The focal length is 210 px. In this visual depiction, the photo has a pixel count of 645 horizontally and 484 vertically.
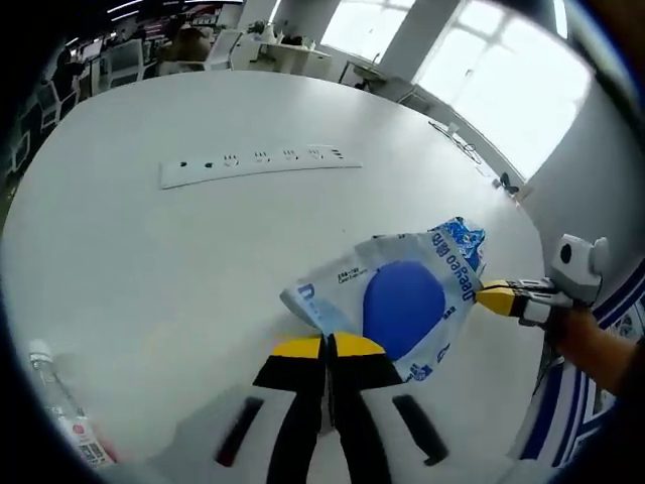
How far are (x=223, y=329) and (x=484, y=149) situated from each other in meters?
2.418

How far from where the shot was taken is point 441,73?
163.4 centimetres

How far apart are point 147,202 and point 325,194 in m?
0.207

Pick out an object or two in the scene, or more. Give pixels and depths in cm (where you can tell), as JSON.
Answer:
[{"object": "power strip", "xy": [260, 164], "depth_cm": 24.5}, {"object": "blue disc", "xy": [396, 303], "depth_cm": 14.7}, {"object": "water bottle", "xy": [62, 418]}, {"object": "worktop", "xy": [151, 242], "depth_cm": 14.0}]

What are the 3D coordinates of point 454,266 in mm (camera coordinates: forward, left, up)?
(198, -134, -29)

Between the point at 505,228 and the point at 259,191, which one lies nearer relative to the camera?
the point at 259,191

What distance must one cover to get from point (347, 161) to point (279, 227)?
0.181m

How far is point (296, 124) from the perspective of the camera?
346 millimetres

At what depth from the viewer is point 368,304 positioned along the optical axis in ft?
0.453

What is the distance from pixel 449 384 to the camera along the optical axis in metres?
0.159

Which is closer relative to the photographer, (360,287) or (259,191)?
(360,287)

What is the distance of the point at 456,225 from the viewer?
0.994 ft

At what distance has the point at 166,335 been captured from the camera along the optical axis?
108mm

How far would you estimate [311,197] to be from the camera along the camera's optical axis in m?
0.243

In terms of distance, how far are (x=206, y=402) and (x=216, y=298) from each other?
0.264 ft

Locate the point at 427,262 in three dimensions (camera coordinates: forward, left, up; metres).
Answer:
(0.190, -0.097, -0.022)

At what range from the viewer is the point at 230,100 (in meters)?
0.338

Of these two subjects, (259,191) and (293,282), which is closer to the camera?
(293,282)
